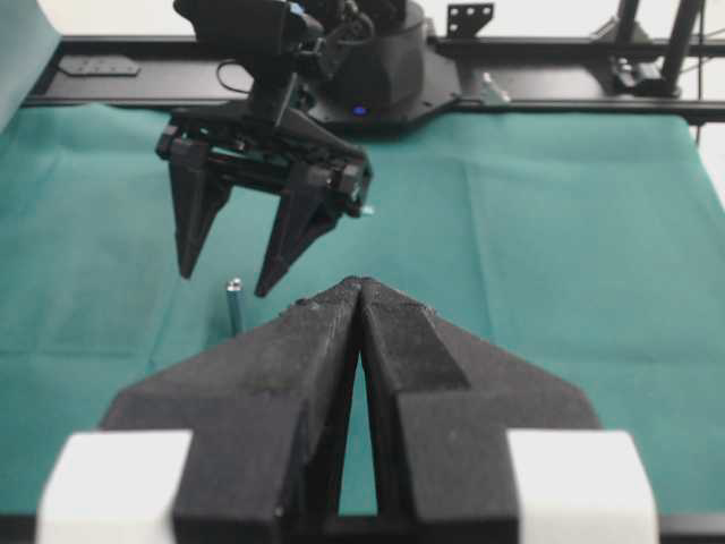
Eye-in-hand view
Question: what is distance of the spot at (x=705, y=249) to the camera
I need it in mm. Answer in a sentence.
Answer: The image puts the spot at (x=705, y=249) at a depth of 592 mm.

Question: For this image, is the camera closer to the shaft seen at (x=233, y=307) or not, when compared with the spot at (x=492, y=155)?
Answer: Yes

Question: I'd like to know which is nearer the camera: the spot at (x=469, y=360) or the spot at (x=210, y=298). Answer in a sentence.
Answer: Comparing the spot at (x=469, y=360) with the spot at (x=210, y=298), the nearer to the camera is the spot at (x=469, y=360).

